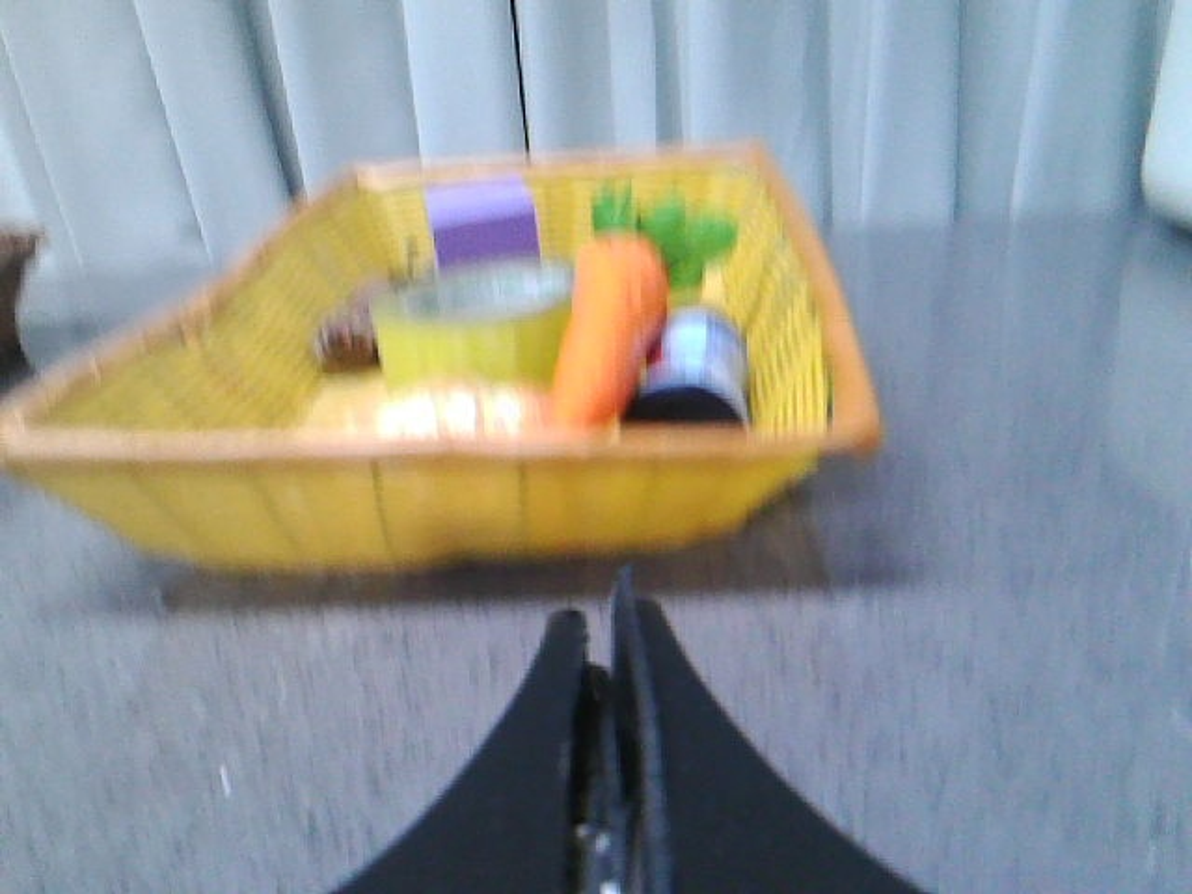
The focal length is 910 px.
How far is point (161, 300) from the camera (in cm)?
69.7
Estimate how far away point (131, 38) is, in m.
0.709
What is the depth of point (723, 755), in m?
0.079
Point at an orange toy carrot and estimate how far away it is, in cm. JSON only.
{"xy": [619, 298], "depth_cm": 35.3}
